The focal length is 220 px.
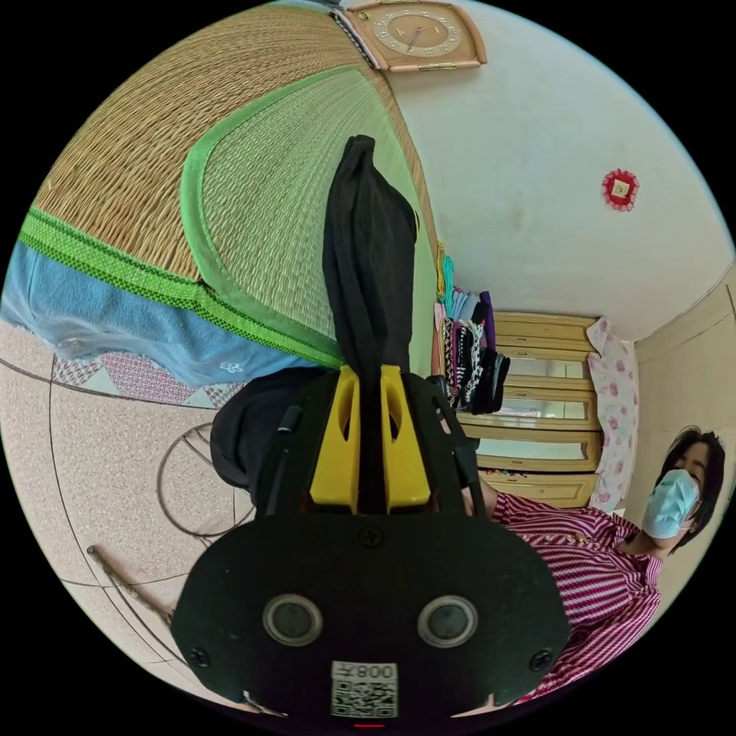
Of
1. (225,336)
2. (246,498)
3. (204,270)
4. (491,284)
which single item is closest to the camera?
(204,270)

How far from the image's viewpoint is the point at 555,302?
2115 mm

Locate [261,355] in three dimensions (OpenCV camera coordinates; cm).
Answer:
(-13.8, -2.6, 25.1)

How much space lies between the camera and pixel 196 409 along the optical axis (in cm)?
80.3

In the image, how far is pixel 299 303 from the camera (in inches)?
10.69

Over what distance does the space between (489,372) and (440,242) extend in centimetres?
142.2

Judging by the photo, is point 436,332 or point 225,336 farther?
point 436,332

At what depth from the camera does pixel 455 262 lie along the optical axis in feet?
6.930

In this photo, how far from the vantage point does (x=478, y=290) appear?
246.2 cm

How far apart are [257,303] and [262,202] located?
131 millimetres

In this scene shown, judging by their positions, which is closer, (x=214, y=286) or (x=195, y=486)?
(x=214, y=286)

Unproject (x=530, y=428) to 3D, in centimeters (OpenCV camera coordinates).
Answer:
(214.9, 71.6, 235.7)

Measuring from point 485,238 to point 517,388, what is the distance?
6.354ft

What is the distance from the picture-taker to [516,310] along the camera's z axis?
2.571m

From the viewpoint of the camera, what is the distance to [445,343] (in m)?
1.527

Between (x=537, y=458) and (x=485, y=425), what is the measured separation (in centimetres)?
87.8

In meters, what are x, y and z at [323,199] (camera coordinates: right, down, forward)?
(-0.084, -0.309, 0.298)

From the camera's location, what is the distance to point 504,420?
256.8 centimetres

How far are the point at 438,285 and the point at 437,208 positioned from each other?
0.716 meters

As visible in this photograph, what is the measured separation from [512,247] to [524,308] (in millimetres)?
1193

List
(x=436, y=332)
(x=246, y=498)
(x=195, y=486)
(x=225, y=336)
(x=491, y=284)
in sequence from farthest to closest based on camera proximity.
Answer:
(x=491, y=284) > (x=436, y=332) > (x=246, y=498) > (x=195, y=486) > (x=225, y=336)

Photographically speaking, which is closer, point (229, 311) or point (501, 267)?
point (229, 311)

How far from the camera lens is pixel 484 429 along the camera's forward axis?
8.759ft
